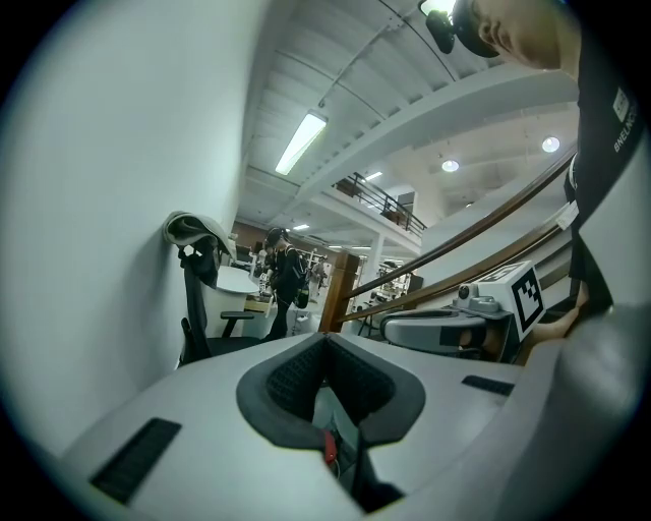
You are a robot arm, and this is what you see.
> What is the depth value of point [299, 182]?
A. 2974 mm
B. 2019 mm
A
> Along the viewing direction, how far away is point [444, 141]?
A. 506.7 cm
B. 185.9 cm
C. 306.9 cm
C
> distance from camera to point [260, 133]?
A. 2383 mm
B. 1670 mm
B
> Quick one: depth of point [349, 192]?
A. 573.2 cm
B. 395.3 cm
B
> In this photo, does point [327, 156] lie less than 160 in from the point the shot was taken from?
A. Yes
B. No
A
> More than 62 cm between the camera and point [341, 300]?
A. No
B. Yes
B
